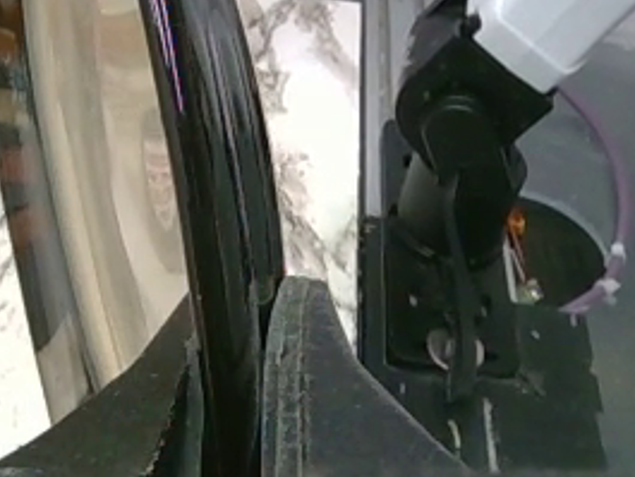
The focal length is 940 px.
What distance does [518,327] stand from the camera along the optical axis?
52.0cm

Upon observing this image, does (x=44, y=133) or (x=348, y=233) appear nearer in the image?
(x=44, y=133)

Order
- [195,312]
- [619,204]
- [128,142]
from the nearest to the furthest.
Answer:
[195,312] → [128,142] → [619,204]

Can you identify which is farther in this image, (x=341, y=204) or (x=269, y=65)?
(x=269, y=65)

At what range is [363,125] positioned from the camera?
24.66 inches

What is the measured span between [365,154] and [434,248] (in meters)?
0.102

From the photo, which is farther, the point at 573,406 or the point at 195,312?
the point at 573,406

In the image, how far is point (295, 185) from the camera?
57.0 cm

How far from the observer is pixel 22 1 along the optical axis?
0.168 meters

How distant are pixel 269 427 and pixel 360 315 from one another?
1.396ft

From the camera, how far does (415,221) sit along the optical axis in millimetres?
528

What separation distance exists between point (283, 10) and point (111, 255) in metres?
0.555

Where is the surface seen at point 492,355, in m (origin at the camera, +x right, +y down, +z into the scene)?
(0.091, 0.061, 0.498)

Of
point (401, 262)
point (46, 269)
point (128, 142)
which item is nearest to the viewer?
point (128, 142)

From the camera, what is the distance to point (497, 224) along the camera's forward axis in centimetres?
50.6

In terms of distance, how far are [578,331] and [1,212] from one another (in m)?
0.325

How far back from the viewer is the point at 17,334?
17.96 inches

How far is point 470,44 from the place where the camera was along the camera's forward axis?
1.422 ft

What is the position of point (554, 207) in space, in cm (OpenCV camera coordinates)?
(15.2, -2.1, 60.6)

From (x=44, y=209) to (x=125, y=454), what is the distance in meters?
0.118

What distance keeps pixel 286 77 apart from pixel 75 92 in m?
0.484

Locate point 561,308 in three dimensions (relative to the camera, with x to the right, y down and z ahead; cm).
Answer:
(13.9, 3.9, 54.1)

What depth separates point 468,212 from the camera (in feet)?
1.633
